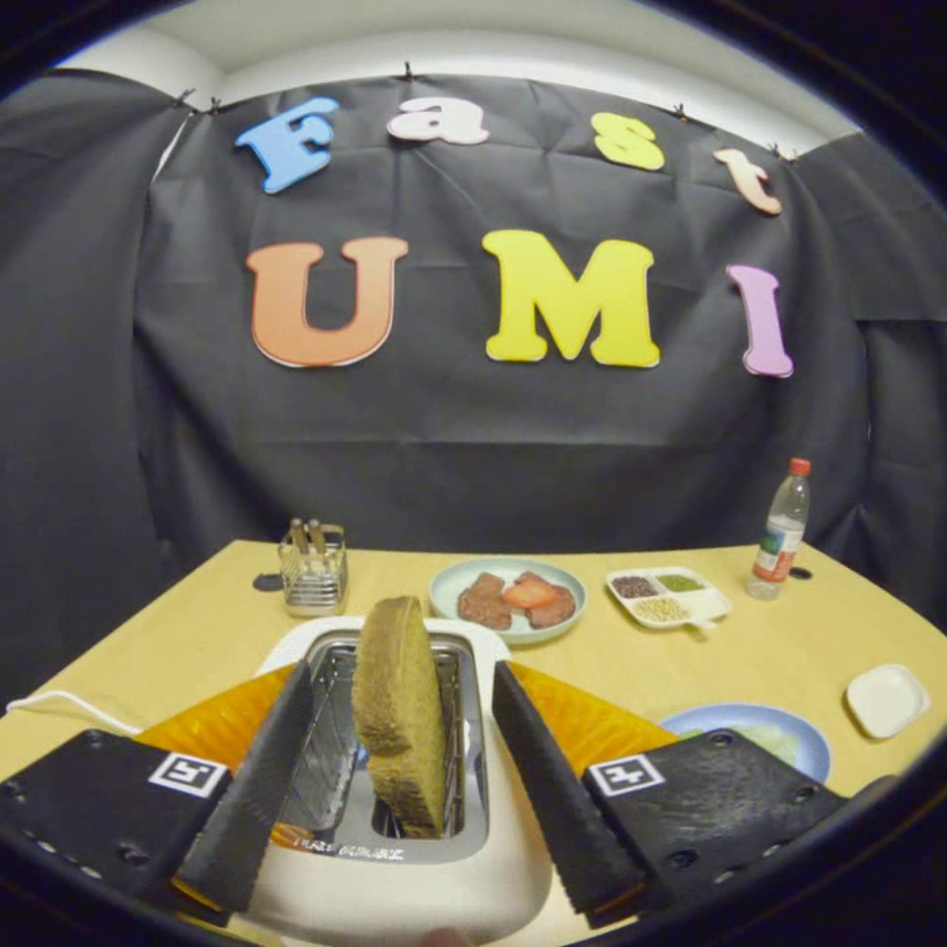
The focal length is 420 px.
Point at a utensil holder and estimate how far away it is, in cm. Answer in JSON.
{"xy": [313, 568], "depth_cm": 48.6}
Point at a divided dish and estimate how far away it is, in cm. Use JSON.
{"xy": [667, 596], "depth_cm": 47.8}
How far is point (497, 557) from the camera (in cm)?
60.3
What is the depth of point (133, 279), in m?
0.575
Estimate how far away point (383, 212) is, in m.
0.651
